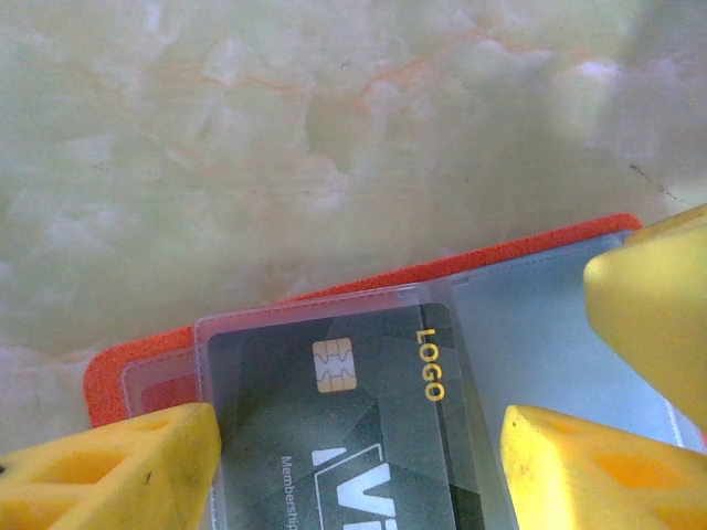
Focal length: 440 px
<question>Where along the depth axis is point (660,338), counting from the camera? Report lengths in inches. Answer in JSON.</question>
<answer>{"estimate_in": 2.6}</answer>
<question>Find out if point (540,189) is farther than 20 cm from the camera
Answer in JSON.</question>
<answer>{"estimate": false}</answer>
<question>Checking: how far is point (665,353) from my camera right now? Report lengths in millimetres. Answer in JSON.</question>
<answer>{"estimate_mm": 67}</answer>
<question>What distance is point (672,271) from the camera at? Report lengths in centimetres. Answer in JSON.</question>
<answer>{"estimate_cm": 6.3}</answer>
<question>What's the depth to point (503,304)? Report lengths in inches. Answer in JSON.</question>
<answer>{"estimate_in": 4.3}</answer>
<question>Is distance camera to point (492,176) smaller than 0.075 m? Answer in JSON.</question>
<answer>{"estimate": false}</answer>
